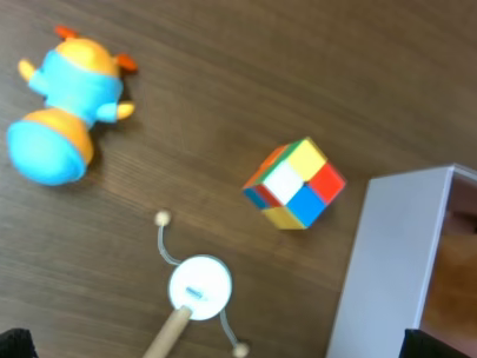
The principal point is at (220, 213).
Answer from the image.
### With x right, y down, z forward as the camera axes, give the position of the short wooden handle relative to the gripper's fingertips in cm.
(-3.1, 5.1, 19.9)

